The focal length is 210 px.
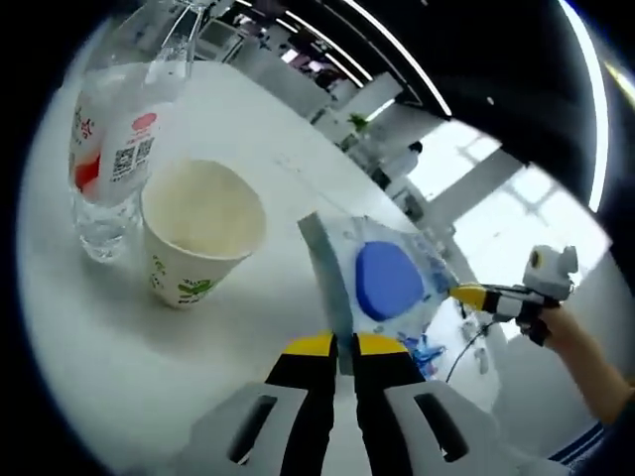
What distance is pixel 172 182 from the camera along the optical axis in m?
0.083

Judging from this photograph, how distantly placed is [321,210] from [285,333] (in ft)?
0.834

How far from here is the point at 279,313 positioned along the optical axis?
0.595 ft

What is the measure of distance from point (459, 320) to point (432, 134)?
4.064 m

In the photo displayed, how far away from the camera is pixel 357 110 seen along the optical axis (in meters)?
4.664

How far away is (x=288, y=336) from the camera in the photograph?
0.173 m

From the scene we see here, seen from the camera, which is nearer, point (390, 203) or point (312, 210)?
point (312, 210)

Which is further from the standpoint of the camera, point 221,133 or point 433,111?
point 433,111

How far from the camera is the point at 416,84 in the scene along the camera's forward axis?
3.611 metres

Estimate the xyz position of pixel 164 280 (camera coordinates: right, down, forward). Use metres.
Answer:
(-0.094, 0.019, 0.083)

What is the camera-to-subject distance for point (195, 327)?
4.52 inches

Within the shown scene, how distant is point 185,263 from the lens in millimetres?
72

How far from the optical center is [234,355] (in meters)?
0.125

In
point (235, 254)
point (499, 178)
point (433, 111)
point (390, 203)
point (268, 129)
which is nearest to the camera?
point (235, 254)

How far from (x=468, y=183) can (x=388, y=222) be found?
8.800 feet

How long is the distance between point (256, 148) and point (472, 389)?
88.0 centimetres

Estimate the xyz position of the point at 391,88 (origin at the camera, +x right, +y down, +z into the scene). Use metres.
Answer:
(1.375, -4.078, 4.267)
